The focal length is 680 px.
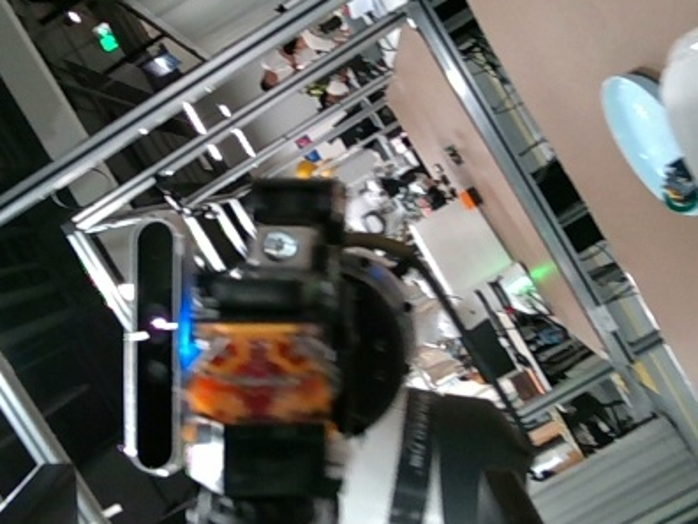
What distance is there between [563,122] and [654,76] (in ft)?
1.334

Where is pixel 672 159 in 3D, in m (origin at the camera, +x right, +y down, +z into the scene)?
(0.358, -0.114, 0.759)

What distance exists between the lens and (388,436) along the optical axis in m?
0.387

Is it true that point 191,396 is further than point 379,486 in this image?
No

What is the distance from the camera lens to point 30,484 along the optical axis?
13.6 cm

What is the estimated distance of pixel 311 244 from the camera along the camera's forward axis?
0.963 ft

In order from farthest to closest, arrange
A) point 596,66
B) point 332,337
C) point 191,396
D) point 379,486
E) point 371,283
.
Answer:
1. point 596,66
2. point 379,486
3. point 371,283
4. point 332,337
5. point 191,396

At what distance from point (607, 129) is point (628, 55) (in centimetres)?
20.1

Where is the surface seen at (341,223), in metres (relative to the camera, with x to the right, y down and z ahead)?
(-0.004, -0.018, 0.315)

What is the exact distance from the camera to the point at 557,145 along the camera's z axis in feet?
4.050

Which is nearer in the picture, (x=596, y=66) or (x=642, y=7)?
(x=642, y=7)

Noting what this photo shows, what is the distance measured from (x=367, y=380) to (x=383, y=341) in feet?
0.064

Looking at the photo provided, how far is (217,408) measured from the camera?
242mm

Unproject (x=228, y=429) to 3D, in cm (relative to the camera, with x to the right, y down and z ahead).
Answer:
(-4.3, 5.9, 24.3)

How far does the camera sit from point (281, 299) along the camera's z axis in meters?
0.257

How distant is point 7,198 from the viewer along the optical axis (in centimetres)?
130.4

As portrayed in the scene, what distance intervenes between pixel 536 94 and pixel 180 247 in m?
1.008

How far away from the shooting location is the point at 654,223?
3.231 feet

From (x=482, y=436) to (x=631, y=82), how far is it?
20.45 inches

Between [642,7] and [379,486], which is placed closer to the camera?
[379,486]

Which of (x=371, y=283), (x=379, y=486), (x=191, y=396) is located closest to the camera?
(x=191, y=396)

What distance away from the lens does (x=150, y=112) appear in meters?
1.299
